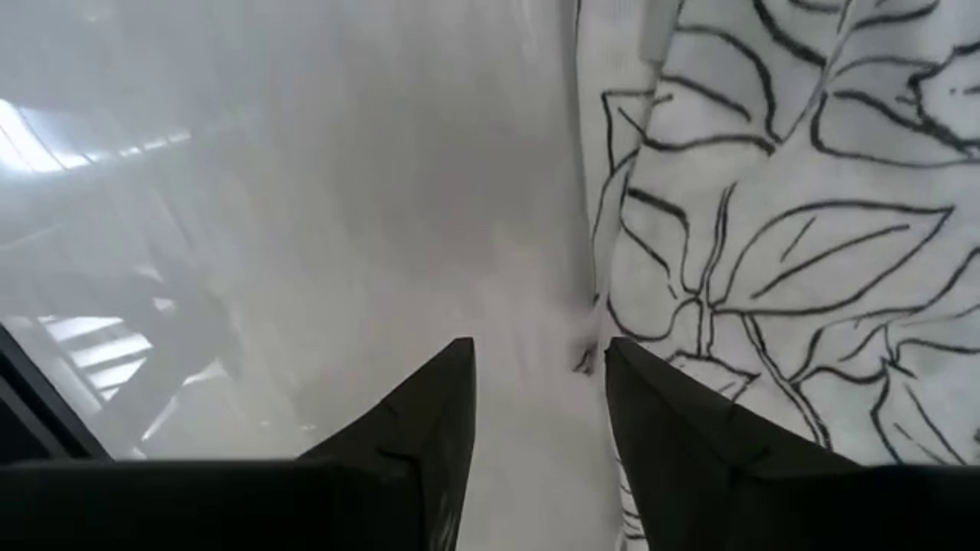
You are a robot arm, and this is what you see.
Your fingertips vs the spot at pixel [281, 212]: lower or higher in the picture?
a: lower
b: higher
a

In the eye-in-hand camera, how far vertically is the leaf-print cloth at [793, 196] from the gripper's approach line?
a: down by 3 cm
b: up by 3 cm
b

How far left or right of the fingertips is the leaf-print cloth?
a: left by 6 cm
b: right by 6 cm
b

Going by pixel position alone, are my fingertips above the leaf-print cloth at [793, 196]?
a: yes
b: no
b

